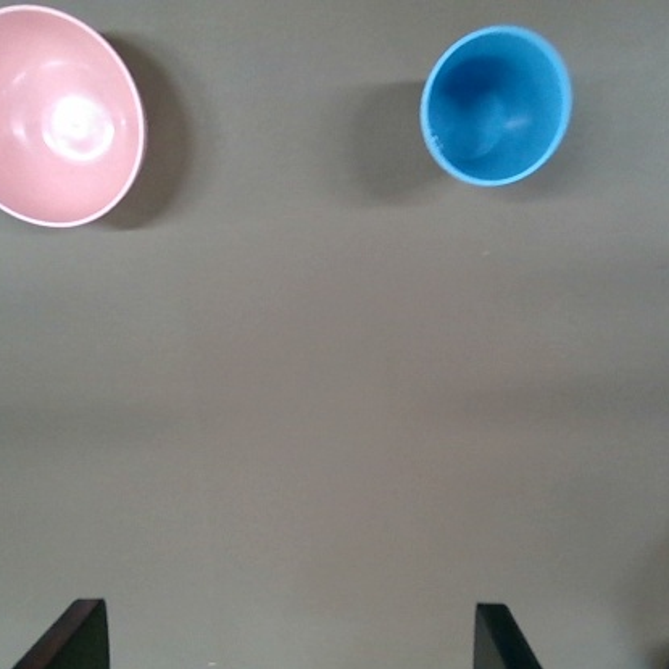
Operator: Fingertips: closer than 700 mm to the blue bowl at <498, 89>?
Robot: yes
